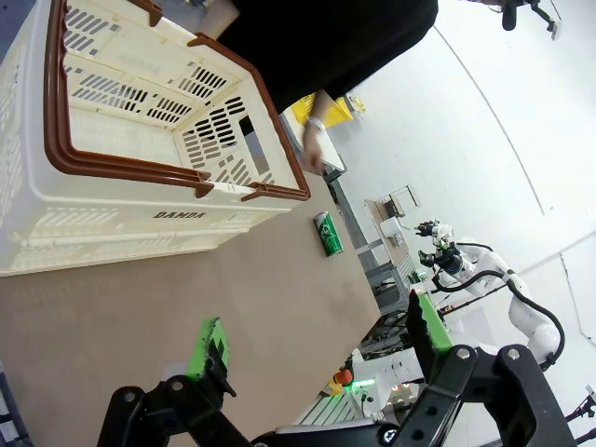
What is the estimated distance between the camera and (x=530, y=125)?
11.916ft

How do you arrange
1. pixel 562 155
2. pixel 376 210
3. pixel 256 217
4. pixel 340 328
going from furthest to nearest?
pixel 562 155 > pixel 376 210 > pixel 340 328 > pixel 256 217

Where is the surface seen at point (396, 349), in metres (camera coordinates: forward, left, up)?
(2.868, -0.891, -1.099)

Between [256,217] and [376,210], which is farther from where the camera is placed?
[376,210]

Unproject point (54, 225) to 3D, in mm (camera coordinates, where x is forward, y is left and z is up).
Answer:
(219, 194, 3)

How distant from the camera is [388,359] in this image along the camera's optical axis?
104.8 cm

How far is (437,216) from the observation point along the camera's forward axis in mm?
4357

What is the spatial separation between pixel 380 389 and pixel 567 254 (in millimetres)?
4182

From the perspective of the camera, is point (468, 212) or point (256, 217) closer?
point (256, 217)

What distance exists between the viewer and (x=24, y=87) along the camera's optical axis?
0.513 feet

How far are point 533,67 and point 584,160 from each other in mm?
1457

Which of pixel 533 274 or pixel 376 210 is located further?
pixel 533 274

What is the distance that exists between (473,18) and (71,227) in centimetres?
536.8

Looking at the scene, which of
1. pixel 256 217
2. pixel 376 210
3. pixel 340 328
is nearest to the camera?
pixel 256 217

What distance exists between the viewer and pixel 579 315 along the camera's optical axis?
133.95 inches

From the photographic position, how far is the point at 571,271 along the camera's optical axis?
11.462 ft

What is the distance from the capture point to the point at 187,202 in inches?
12.02

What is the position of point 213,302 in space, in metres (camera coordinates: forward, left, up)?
(0.518, 0.135, -0.116)

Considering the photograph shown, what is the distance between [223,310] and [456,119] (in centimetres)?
451.7

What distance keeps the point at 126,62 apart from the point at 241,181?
26.0 centimetres

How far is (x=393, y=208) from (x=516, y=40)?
3254 mm

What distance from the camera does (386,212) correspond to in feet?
10.40

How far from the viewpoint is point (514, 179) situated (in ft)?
12.55
